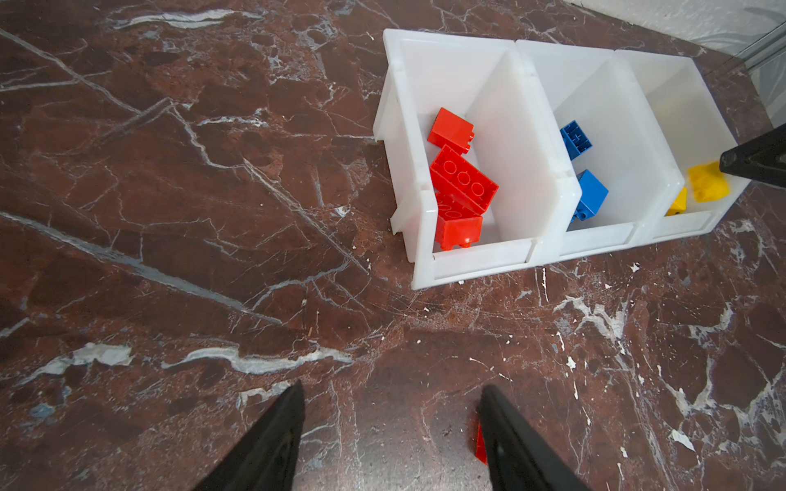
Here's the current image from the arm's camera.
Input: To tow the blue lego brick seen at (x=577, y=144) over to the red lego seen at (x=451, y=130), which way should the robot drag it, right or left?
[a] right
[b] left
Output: b
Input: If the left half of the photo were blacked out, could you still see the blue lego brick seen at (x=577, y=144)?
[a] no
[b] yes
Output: b
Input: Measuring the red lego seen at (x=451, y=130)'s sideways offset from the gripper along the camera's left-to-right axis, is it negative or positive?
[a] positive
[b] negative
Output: a
